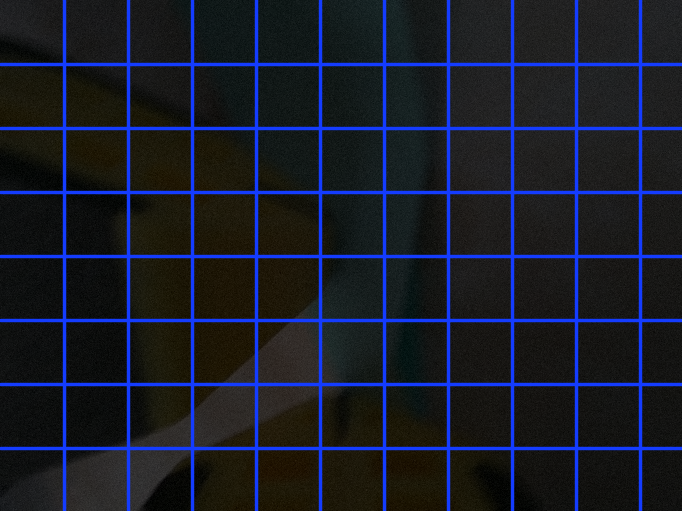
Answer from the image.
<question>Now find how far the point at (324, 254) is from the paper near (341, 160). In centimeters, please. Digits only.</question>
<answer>2.0</answer>
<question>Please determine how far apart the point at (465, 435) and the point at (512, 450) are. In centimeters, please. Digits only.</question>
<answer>0.9</answer>
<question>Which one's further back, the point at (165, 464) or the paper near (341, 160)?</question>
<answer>point at (165, 464)</answer>
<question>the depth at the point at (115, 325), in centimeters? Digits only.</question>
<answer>5.2</answer>
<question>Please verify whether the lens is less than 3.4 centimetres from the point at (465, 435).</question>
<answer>No.</answer>
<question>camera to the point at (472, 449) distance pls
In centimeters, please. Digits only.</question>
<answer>6.7</answer>
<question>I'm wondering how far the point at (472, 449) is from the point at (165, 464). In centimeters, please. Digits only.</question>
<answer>13.3</answer>
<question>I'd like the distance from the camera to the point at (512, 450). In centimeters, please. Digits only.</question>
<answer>7.5</answer>
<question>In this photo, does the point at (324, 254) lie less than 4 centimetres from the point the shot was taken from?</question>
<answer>No.</answer>
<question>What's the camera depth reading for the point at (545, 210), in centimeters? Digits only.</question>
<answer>6.4</answer>
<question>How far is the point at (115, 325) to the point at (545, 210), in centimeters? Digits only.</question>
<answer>6.3</answer>
